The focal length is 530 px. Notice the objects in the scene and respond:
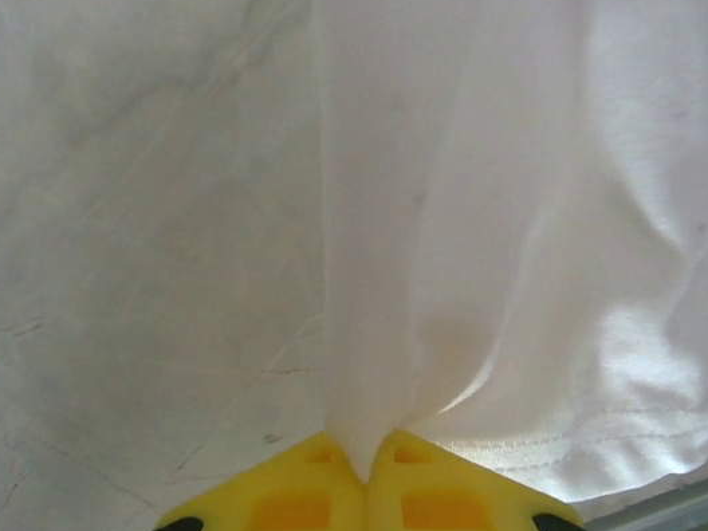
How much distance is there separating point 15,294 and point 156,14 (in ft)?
0.174

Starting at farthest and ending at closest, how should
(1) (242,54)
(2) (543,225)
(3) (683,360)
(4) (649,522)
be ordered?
(4) (649,522), (3) (683,360), (2) (543,225), (1) (242,54)

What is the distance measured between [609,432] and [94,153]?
0.140 meters

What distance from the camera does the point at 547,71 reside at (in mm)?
108

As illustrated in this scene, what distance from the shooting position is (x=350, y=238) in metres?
0.105

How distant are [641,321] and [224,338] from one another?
0.104m

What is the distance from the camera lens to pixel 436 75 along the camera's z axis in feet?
0.333

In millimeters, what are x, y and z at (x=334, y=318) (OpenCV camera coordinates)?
(-4, 11, 109)

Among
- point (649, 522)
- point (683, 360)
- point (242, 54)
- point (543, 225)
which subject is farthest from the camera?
point (649, 522)

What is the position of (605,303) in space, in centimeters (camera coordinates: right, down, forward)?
(6.3, 1.0, 13.0)

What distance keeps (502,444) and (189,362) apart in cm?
7.5

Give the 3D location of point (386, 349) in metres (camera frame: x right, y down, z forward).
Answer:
(0.007, 0.017, 0.106)

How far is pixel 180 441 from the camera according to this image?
107 millimetres

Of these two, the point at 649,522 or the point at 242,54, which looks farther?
the point at 649,522

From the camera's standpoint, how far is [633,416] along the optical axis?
0.142m

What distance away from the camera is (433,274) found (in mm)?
111

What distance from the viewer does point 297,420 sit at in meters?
0.115

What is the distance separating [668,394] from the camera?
0.474ft

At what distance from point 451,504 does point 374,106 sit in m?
0.070

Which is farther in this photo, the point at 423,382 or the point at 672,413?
the point at 672,413

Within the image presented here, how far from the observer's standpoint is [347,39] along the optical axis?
0.097m

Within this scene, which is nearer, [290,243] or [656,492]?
[290,243]
